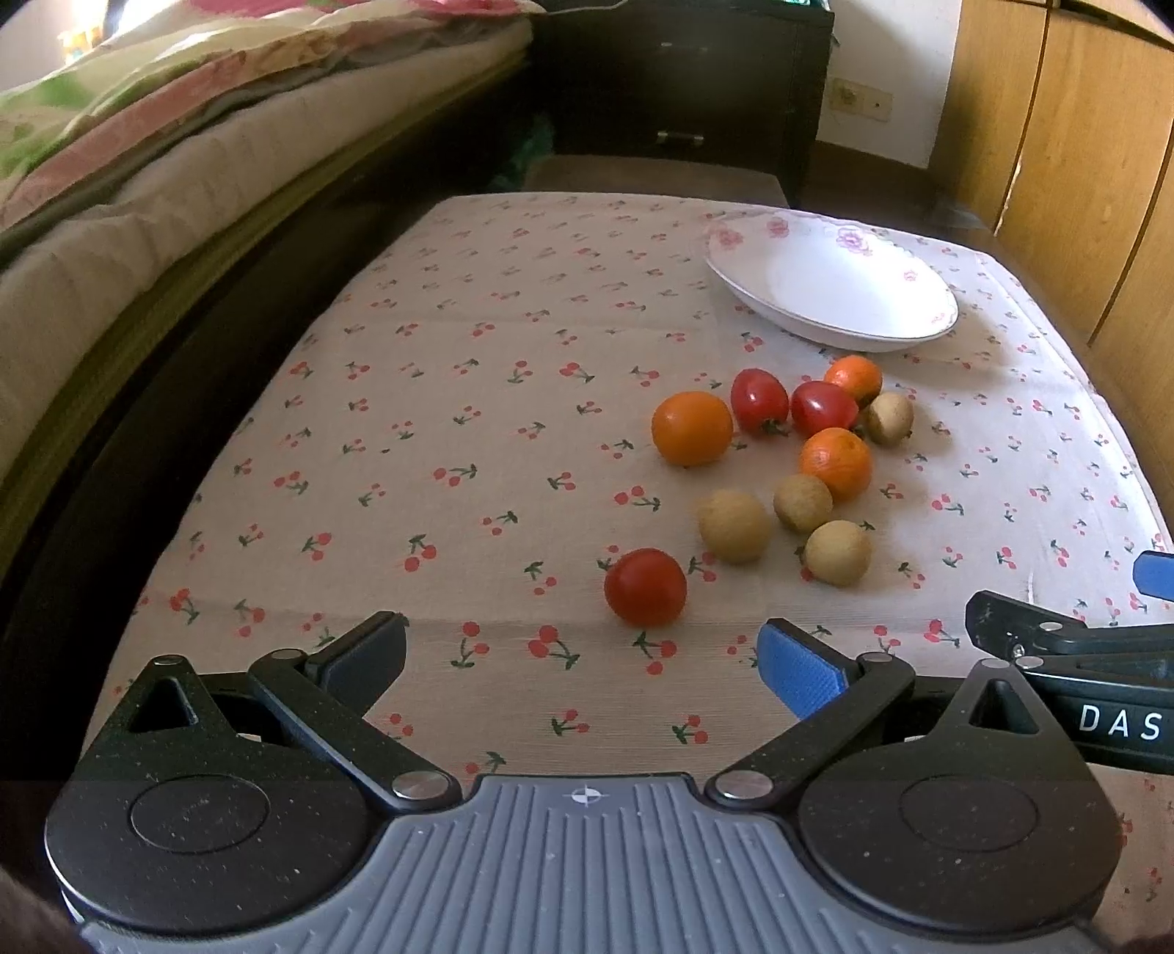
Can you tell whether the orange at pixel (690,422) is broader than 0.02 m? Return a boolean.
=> True
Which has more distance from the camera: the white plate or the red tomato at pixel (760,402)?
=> The white plate
